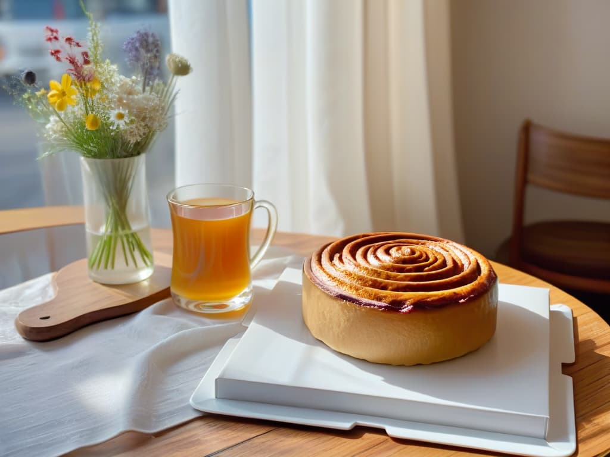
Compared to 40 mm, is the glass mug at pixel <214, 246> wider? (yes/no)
Yes

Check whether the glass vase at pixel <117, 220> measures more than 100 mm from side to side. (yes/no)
No

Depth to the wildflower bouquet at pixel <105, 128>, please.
945 mm

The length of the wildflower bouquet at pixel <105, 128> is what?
258 mm

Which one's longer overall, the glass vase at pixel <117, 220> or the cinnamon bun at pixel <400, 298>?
The cinnamon bun

